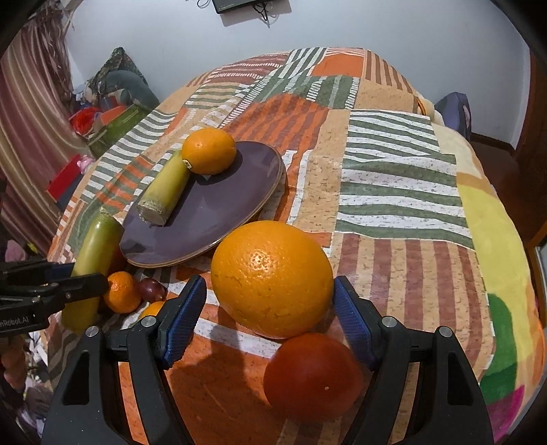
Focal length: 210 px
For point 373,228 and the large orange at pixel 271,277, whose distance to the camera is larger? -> point 373,228
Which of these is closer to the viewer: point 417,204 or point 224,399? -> point 224,399
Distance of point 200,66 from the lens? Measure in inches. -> 41.6
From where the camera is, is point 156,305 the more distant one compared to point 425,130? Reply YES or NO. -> NO
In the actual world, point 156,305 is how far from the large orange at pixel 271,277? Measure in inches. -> 3.4
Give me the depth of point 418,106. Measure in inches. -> 11.4
